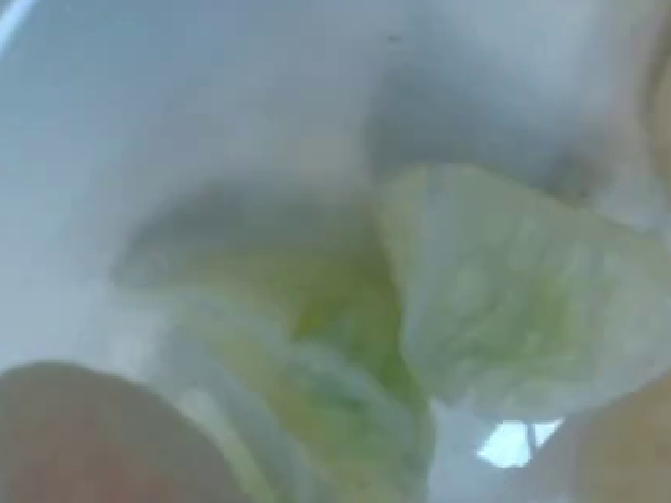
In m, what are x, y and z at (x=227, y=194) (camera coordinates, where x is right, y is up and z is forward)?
(-0.014, 0.008, 0.191)

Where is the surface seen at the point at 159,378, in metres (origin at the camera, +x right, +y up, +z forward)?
(-0.023, -0.017, 0.191)

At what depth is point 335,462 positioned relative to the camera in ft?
0.630

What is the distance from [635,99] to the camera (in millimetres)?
214

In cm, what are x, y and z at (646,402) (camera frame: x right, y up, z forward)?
(4.6, -2.3, 22.5)

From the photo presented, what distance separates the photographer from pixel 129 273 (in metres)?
0.189

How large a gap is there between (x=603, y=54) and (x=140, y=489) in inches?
4.55

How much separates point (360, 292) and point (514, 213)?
0.024 metres

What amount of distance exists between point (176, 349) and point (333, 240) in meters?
0.027

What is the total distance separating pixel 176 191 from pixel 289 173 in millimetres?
16

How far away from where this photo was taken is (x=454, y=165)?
0.202 metres

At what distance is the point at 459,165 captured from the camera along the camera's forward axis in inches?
7.98

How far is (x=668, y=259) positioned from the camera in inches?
8.38

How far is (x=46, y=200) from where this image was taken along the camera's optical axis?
0.606 ft

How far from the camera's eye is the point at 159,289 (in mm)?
190

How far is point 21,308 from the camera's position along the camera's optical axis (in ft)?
0.617

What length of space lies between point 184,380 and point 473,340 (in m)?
0.041
